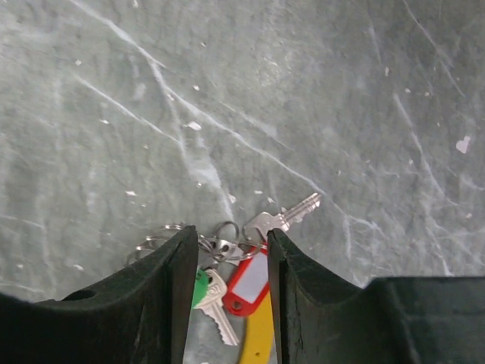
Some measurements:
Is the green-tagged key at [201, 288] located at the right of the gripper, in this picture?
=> no
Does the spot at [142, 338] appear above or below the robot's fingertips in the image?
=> below
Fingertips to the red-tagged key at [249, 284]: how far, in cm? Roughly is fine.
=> 6
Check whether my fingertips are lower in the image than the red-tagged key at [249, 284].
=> no
